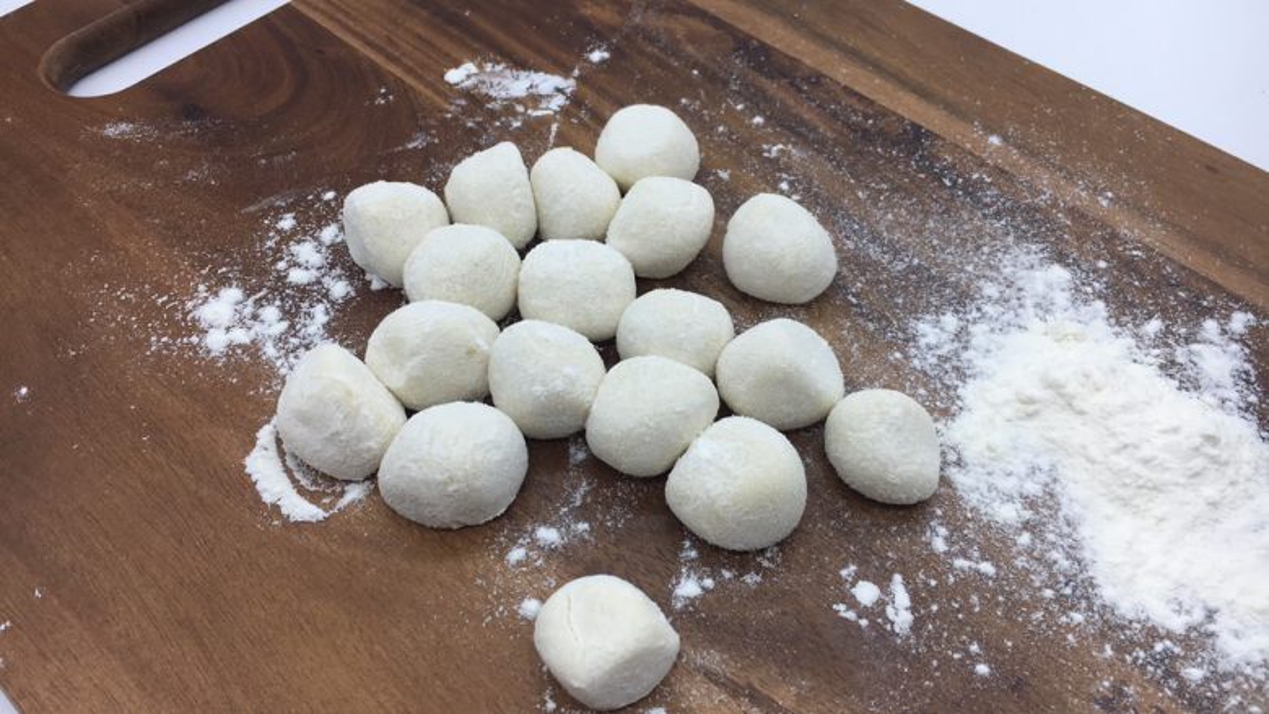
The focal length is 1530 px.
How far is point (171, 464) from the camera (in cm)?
30.7
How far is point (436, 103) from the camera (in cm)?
37.4
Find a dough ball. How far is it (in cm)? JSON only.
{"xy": [454, 465], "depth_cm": 29.1}
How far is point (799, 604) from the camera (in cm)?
29.2
